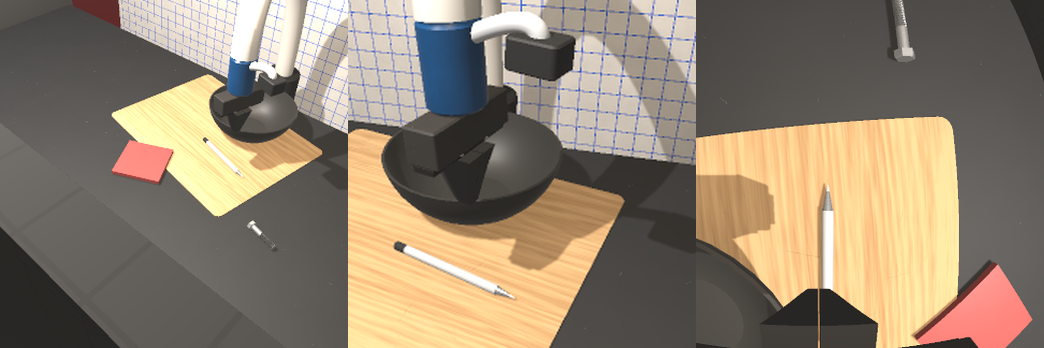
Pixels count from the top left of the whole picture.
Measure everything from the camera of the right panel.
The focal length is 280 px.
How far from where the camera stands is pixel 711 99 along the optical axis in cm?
19.7

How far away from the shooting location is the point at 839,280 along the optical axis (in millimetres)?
218

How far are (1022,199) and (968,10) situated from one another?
192mm

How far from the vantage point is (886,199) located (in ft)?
0.73

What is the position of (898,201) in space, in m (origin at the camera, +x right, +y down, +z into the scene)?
(0.023, 0.022, 0.226)

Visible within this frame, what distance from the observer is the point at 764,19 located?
0.666 feet

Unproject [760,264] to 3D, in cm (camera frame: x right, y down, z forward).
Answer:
(-8.6, 7.3, 20.5)

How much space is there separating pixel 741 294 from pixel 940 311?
17.7 cm

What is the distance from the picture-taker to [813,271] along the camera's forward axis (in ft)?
0.70

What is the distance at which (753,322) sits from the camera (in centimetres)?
19.9

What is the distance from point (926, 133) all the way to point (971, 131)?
0.147 ft

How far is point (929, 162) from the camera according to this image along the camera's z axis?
23.0 cm

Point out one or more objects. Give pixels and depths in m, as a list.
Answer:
- tile [981, 313]: 0.237 m
- pen [827, 242]: 0.206 m
- bolt [902, 34]: 0.213 m

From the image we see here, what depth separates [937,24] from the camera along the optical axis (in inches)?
9.16
